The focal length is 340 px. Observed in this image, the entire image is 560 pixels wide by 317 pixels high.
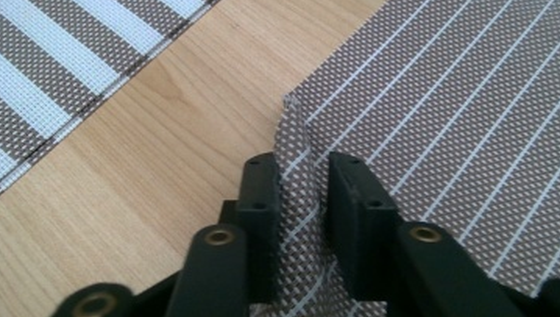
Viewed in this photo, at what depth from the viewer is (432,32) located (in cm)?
13.8

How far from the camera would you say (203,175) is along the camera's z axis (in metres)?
0.117

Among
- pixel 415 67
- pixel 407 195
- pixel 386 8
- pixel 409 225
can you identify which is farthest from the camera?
pixel 386 8

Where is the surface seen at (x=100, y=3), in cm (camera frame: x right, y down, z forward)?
(-7.4, -6.3, 13.6)

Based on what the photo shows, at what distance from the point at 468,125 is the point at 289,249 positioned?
0.073 meters

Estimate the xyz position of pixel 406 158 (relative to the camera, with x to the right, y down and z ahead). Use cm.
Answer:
(3.8, 0.0, 10.3)

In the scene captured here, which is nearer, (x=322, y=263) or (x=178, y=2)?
(x=322, y=263)

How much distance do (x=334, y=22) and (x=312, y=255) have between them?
10.1cm

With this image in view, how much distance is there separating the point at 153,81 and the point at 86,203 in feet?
0.164

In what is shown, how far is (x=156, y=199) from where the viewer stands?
0.372ft

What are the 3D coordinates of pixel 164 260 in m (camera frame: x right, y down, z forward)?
(-0.037, 0.032, 0.107)

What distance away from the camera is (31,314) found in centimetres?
10.0

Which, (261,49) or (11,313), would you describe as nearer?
(11,313)

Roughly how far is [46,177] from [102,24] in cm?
6.4

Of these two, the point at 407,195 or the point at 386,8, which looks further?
the point at 386,8

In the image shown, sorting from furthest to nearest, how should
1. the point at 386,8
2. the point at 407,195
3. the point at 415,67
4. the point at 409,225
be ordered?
1. the point at 386,8
2. the point at 415,67
3. the point at 407,195
4. the point at 409,225

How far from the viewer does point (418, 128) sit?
10.8cm

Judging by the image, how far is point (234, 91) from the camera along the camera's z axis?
0.128 metres

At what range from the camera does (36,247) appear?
0.107 metres

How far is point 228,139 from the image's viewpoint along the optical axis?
121 millimetres

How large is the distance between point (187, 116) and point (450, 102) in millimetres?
91

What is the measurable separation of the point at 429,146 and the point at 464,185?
0.015 meters

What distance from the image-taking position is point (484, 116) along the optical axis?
0.112m
